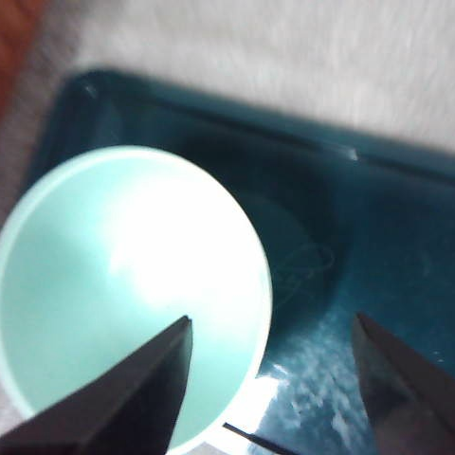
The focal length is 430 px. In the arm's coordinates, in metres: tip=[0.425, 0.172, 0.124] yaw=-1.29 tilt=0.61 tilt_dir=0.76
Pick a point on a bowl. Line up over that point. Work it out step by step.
Bowl: pixel (120, 284)
Going straight down, the gripper lands at: (324, 316)
Error right in the picture ≈ -0.101 m
Error up in the picture ≈ 0.015 m
Picture right, in the arm's axes = (cos(yaw), sin(yaw)) = (cos(-1.29), sin(-1.29)) = (0.277, -0.961)
Picture up, in the arm's axes = (-sin(yaw), cos(yaw)) = (0.961, 0.277)
Move = error right × picture right + error up × picture up = -0.101 × (0.277, -0.961) + 0.015 × (0.961, 0.277) = (-0.014, 0.101) m
Goal = tip + move = (0.425, 0.172) + (-0.014, 0.101) = (0.411, 0.273) m
Length of the move = √((-0.014)² + 0.101²) = 0.102 m
Lined up to begin with (within 0.02 m)? 0.102 ≥ 0.02, so no
